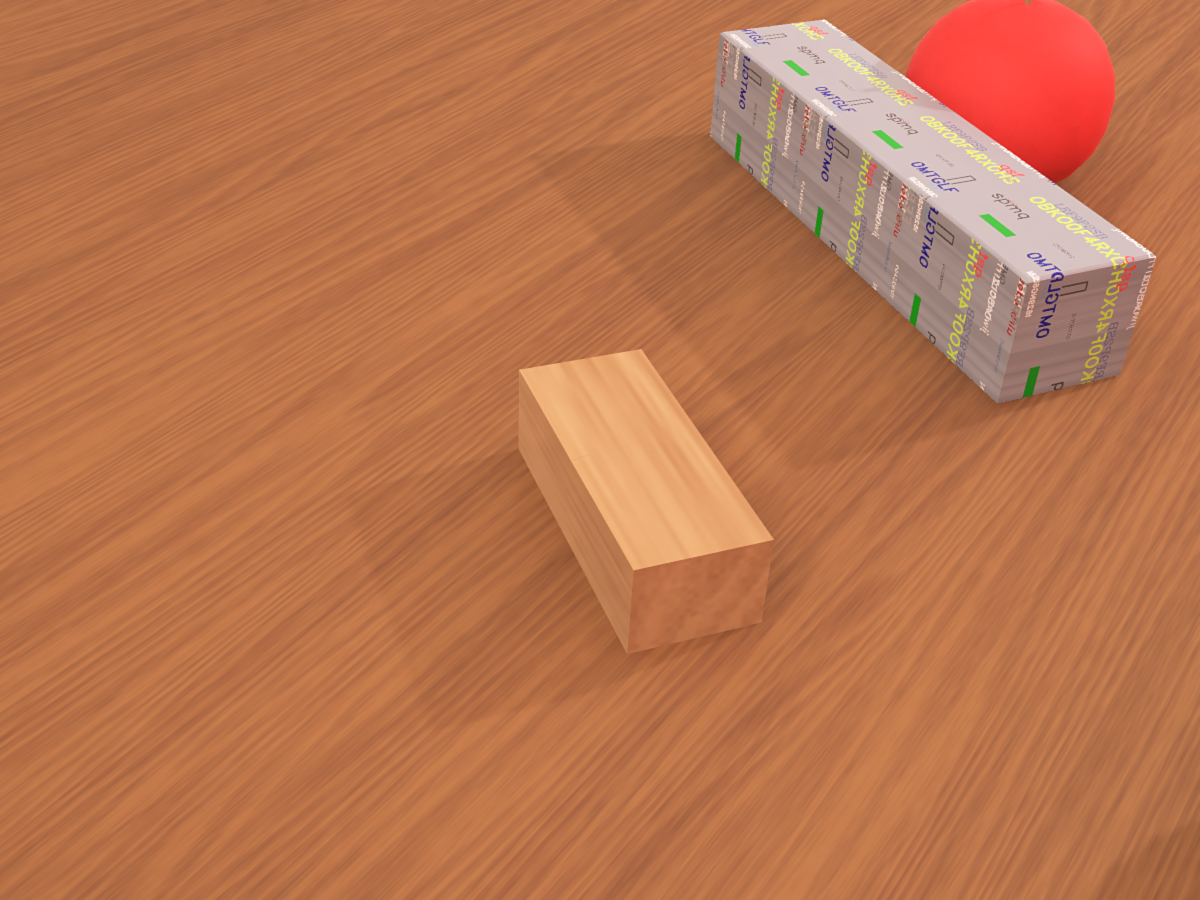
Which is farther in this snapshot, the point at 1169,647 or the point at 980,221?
the point at 980,221

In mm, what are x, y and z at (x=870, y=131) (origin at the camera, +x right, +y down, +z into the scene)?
(84, -99, 458)

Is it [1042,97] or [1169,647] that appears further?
[1042,97]

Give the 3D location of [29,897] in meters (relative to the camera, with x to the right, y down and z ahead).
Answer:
(-0.105, 0.082, 0.273)

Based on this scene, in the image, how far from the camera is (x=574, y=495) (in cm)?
34.6

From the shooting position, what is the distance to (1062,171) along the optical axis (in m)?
0.492

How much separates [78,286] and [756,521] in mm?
232

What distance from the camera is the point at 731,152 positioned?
1.737 feet

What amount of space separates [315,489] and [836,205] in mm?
198

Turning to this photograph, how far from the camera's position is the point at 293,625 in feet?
1.089

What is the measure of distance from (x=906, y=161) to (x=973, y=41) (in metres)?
0.065

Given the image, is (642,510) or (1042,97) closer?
(642,510)

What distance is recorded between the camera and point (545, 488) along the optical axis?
0.369 metres

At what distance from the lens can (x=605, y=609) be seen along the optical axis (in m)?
0.339

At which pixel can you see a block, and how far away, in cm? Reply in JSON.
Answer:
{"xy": [642, 501], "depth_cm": 33.3}

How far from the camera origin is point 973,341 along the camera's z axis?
0.417 m

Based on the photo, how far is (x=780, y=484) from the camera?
38.0 centimetres

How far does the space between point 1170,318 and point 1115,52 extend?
219mm
